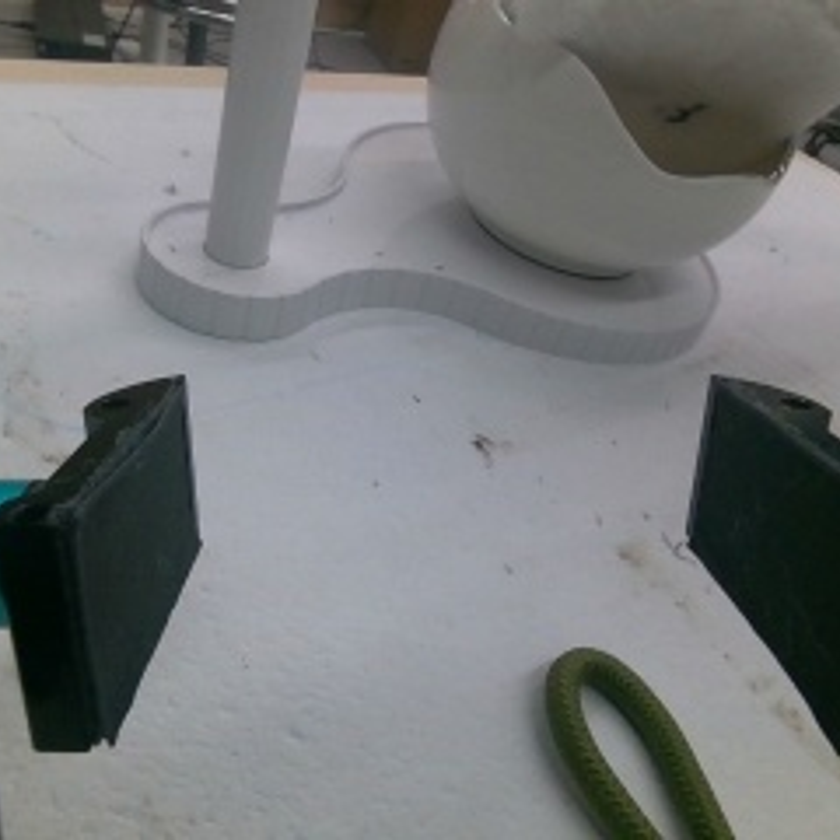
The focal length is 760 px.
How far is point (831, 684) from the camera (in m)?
0.08
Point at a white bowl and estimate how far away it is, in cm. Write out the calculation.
Location: (572, 197)
Edge pixels: (432, 91), (734, 231)
Size in the image = √((734 - 432)² + (231 - 91)²) = 333 px
Physical size ≈ 11.7 cm
Depth = focal length · physical size / size in the image = 760 · 11.7 / 333 = 26.7 cm
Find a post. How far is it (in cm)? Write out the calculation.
Location: (257, 173)
Edge pixels: (220, 127), (290, 136)
Size in the image = √((290 - 220)² + (136 - 127)²) = 71 px
Physical size ≈ 1.9 cm
Depth = focal length · physical size / size in the image = 760 · 1.9 / 71 = 20.3 cm
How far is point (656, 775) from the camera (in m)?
0.16
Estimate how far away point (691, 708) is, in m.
0.17
